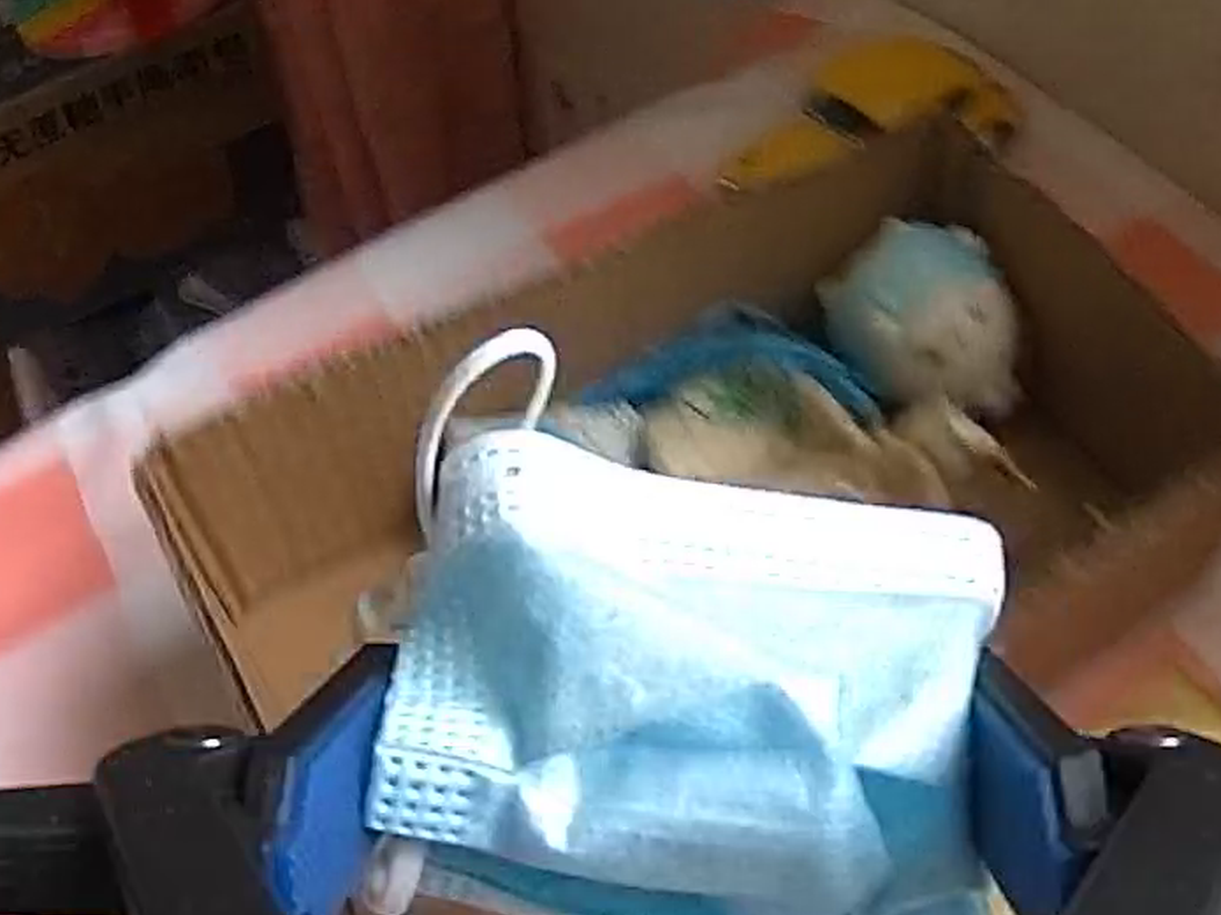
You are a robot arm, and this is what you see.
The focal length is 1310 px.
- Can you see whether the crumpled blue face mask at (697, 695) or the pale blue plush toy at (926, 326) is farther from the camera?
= pale blue plush toy
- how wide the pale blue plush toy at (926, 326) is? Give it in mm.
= 59
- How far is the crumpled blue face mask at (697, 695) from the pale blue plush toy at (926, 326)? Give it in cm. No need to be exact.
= 22
